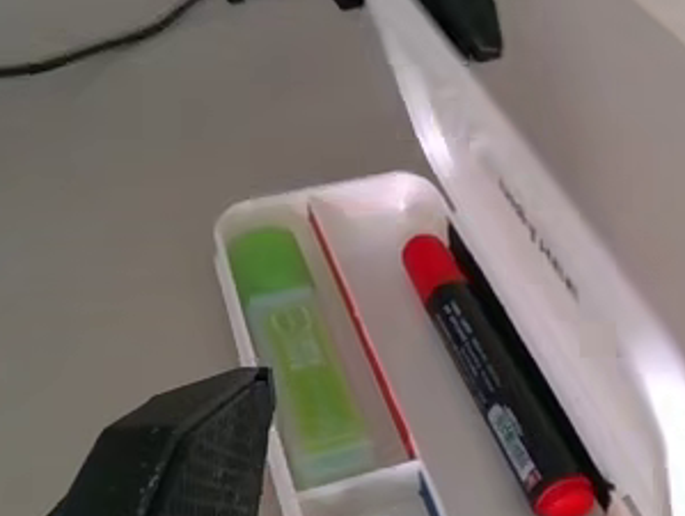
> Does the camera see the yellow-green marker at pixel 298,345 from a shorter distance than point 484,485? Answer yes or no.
no
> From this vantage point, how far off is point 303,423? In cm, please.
27.7 cm
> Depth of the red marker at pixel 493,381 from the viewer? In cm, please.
27.0 cm
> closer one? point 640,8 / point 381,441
point 381,441
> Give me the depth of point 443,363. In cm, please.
29.3 cm
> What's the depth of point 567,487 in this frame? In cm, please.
23.9 cm
